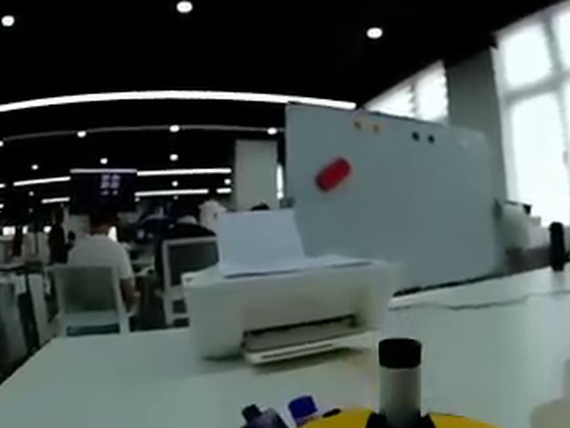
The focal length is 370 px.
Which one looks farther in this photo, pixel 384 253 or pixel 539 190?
pixel 539 190

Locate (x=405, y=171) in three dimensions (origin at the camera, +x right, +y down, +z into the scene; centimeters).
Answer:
(40.8, -15.0, 120.1)

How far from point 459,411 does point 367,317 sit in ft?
1.315

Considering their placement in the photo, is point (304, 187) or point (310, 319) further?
point (304, 187)

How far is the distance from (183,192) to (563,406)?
5800 mm

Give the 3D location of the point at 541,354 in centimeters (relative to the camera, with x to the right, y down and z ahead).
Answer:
(39.5, 22.4, 44.3)

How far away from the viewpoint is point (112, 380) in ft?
1.771

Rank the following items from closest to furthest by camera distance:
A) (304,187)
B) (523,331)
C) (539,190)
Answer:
(523,331) → (304,187) → (539,190)

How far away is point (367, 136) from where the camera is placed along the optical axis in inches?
45.79

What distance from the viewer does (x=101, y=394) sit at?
47.6 cm

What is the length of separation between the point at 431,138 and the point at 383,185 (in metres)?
0.297

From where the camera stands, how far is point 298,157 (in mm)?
1084

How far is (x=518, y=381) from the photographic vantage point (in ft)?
1.221

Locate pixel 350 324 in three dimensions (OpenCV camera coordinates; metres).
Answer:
(0.135, 0.237, 0.755)

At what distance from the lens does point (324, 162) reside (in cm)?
110.8

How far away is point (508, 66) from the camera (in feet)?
8.279

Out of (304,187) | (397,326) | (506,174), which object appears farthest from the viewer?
(506,174)

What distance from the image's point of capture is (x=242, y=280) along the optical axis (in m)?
0.629

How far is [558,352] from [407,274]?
2.426 ft

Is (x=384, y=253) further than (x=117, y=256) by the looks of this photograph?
No

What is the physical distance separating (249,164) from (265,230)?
4848 mm

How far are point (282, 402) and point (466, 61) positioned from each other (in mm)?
3465

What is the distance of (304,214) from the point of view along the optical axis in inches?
42.21
